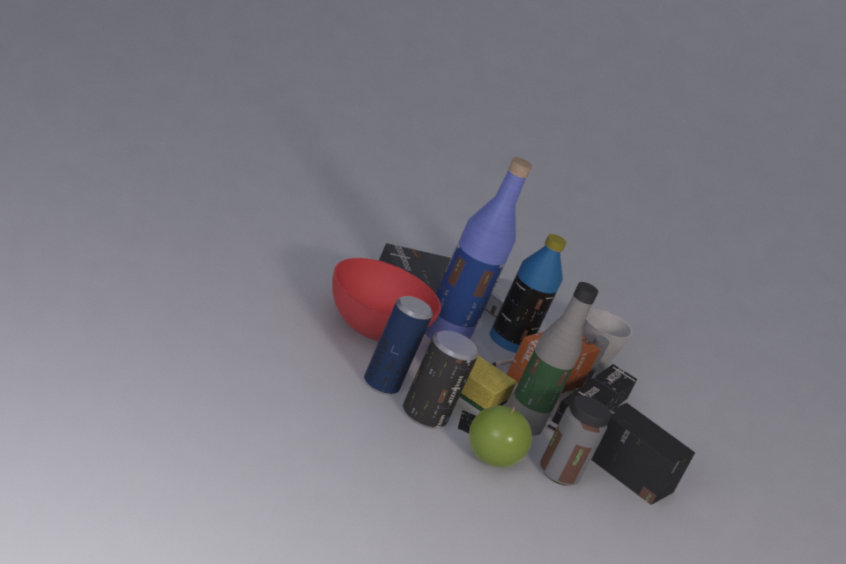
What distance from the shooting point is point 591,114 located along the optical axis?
3.706m

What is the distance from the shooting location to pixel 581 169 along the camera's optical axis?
3.386 meters

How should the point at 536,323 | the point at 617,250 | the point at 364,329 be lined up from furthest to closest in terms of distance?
1. the point at 617,250
2. the point at 536,323
3. the point at 364,329

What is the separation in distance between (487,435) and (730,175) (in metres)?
1.629

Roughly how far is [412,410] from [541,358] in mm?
195

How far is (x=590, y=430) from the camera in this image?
226.4 centimetres

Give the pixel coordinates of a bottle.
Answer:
[479,257]

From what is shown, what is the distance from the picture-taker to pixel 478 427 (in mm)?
2255

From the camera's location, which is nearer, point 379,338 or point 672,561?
point 672,561

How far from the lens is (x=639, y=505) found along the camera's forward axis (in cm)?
234.1

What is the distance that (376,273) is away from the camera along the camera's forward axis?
253.7 centimetres

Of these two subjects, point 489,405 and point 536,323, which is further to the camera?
point 536,323

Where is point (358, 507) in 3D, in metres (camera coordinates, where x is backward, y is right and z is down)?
(-2.083, -0.079, 0.275)

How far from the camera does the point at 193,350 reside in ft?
7.391

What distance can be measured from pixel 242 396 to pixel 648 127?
180.2 cm

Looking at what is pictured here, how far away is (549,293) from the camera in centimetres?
255.2

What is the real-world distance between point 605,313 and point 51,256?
0.866m

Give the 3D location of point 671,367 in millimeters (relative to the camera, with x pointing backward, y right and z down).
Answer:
(-2758, 402, 138)
